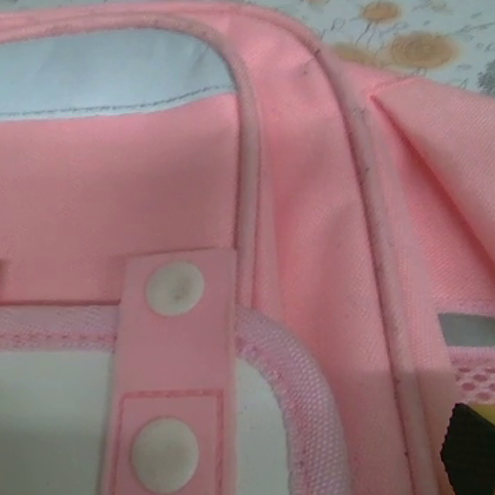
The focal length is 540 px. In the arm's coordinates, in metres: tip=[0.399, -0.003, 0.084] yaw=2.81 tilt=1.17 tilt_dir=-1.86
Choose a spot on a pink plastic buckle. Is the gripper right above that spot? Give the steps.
Pink plastic buckle: at (169, 463)
Going straight down, the gripper lands at: (184, 442)
Error right in the picture ~ -0.003 m
Error up in the picture ~ -0.003 m
Picture right, in the arm's axes = (cos(yaw), sin(yaw)) = (cos(2.81), sin(2.81)) = (-0.946, 0.326)
Picture up, in the arm's axes = (-sin(yaw), cos(yaw)) = (-0.326, -0.946)
Move = error right * picture right + error up * picture up = -0.003 * (-0.946, 0.326) + (-0.003) * (-0.326, -0.946) = (0.004, 0.002) m
Target = tip + move = (0.399, -0.003) + (0.004, 0.002) = (0.403, -0.001) m
Length of the move = sqrt(0.004**2 + 0.002**2) = 0.004 m
Lined up (within 0.02 m)? 0.004 < 0.02, so yes
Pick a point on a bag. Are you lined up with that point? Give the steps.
Bag: at (181, 270)
Going straight down, the gripper lands at: (184, 442)
Error right in the picture ~ 0.001 m
Error up in the picture ~ 0.035 m
Picture right, in the arm's axes = (cos(yaw), sin(yaw)) = (cos(2.81), sin(2.81)) = (-0.946, 0.326)
Picture up, in the arm's axes = (-sin(yaw), cos(yaw)) = (-0.326, -0.946)
Move = error right * picture right + error up * picture up = 0.001 * (-0.946, 0.326) + 0.035 * (-0.326, -0.946) = (-0.012, -0.033) m
Target = tip + move = (0.399, -0.003) + (-0.012, -0.033) = (0.387, -0.036) m
Length of the move = sqrt((-0.012)**2 + (-0.033)**2) = 0.035 m
Lined up (within 0.02 m)? 0.035 >= 0.02, so no
